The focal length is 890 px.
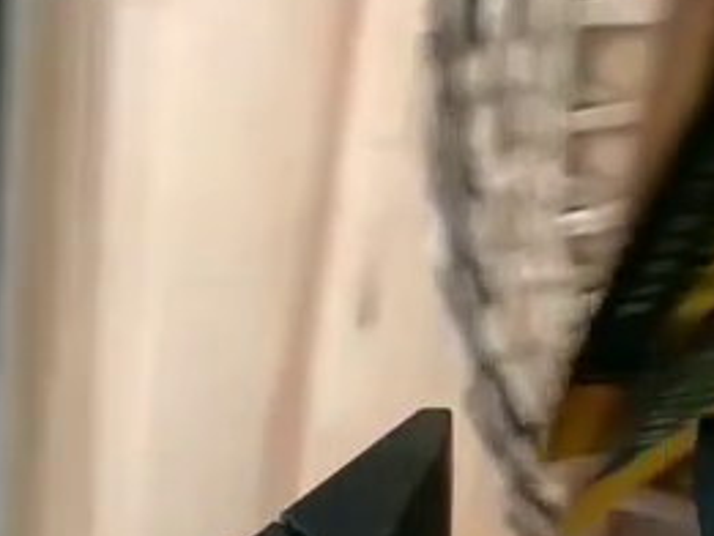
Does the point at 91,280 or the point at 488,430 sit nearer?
the point at 488,430

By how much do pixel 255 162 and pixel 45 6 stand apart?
0.067m

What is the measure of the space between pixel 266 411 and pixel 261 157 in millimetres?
59

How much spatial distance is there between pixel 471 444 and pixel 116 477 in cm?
9.9

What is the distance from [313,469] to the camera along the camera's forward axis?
21.0 centimetres

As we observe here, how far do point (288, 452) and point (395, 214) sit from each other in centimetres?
6.3

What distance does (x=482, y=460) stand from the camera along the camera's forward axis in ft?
0.619

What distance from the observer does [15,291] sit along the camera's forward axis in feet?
0.801

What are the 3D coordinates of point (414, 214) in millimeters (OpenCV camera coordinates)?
(13, -11, 190)

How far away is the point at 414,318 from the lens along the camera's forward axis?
193 millimetres

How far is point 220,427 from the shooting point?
0.725 feet

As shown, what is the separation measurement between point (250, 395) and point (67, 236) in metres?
0.062

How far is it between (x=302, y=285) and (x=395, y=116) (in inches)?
1.74

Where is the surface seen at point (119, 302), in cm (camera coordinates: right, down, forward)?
(-5.7, 0.9, 23.0)

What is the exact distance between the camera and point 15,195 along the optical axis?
240 millimetres

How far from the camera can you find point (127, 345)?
230 mm

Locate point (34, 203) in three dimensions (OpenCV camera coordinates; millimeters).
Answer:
(-78, -16, 237)

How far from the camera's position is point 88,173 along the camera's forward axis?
22.9 cm

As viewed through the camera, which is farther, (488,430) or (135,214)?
(135,214)

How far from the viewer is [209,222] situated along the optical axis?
0.705ft
